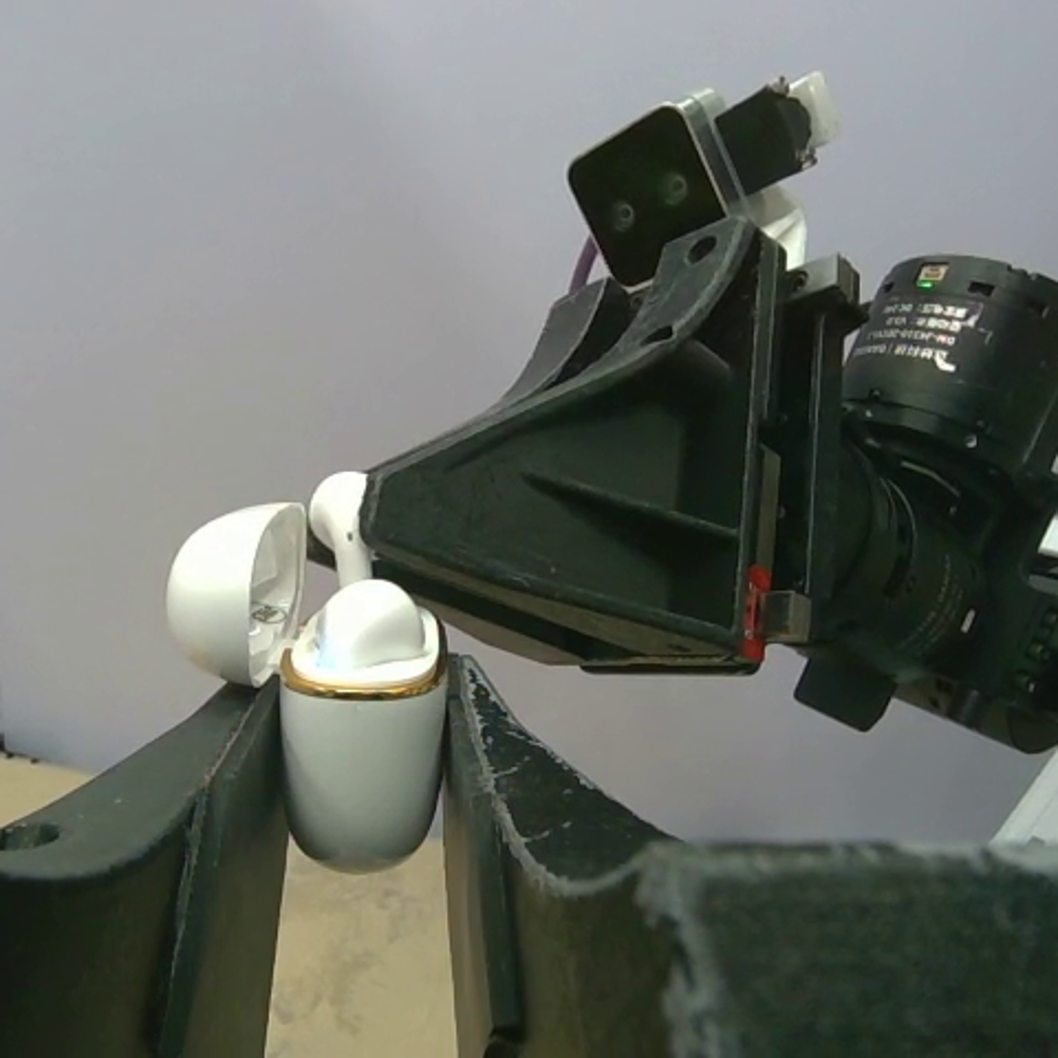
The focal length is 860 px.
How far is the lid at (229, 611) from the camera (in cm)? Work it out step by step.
True size ≈ 2.4 cm
Edge pixels: (218, 678), (248, 507)
Size in pixels = √((248 − 218)² + (678 − 507)²) = 174 px
Depth = focal length × true size / size in pixels = 860 × 2.4 / 174 = 11.9 cm
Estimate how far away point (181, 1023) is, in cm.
6.8
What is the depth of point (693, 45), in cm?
54.6
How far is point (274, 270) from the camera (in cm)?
66.9
